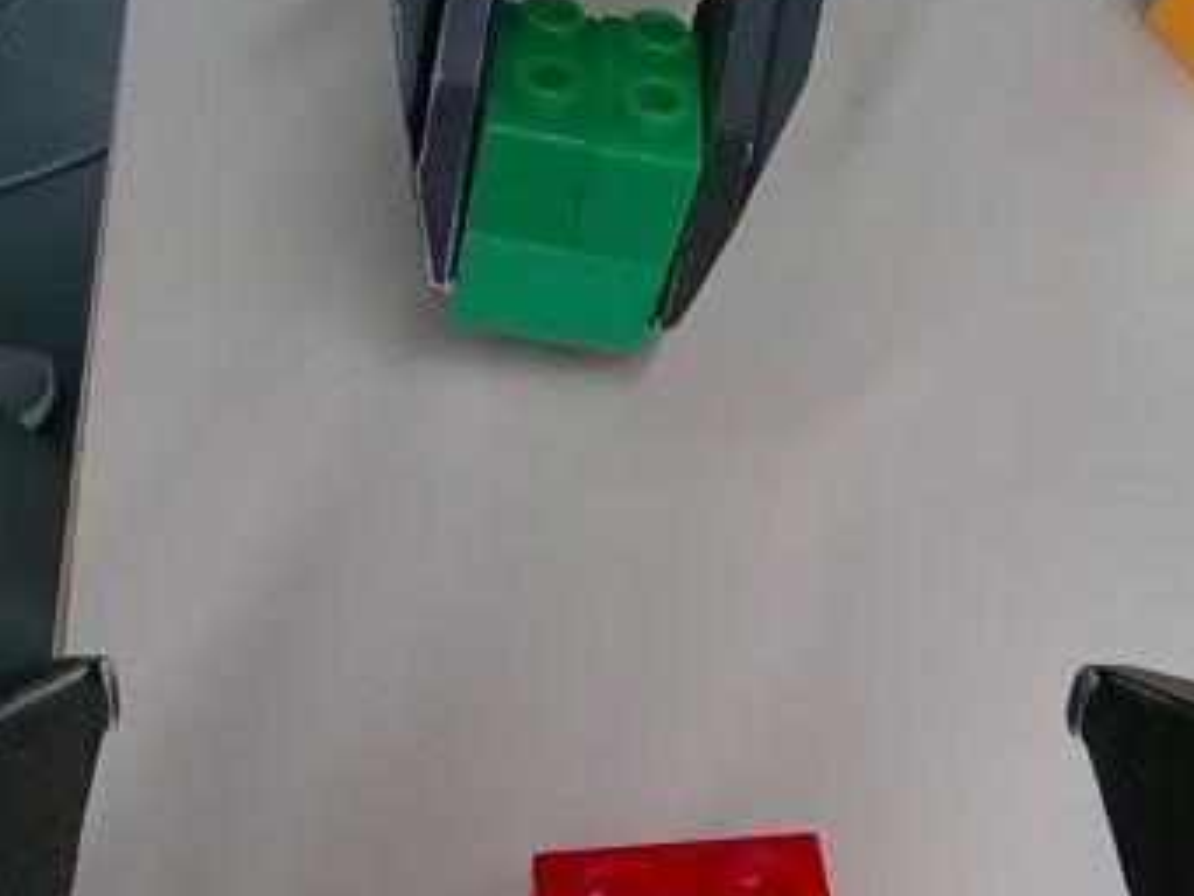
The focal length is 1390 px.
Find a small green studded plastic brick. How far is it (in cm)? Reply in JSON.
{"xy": [642, 183], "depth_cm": 18.5}
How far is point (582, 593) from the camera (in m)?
0.20
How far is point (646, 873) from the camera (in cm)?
14.3
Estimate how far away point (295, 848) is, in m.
0.18
